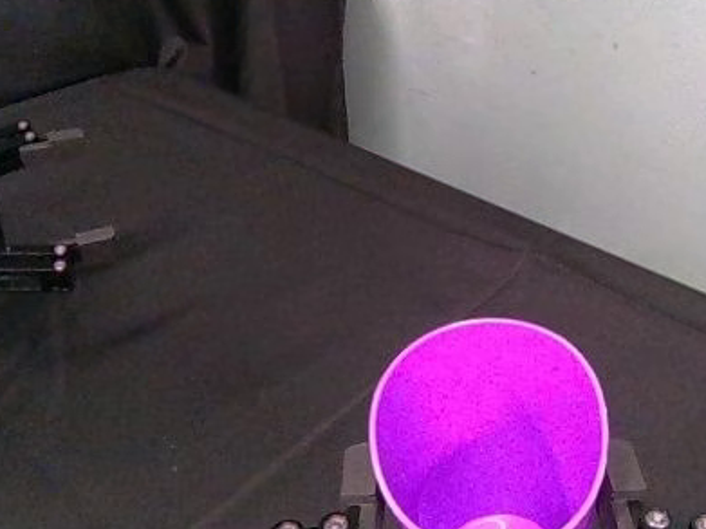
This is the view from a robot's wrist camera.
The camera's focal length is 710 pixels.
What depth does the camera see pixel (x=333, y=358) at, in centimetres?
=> 43.7 cm
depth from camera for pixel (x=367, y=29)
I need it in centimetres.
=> 99.9 cm
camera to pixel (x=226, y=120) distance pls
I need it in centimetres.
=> 73.5 cm
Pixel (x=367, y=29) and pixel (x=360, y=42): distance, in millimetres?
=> 28 mm
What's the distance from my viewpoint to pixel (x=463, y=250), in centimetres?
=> 51.3 cm
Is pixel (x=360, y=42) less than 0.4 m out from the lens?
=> no
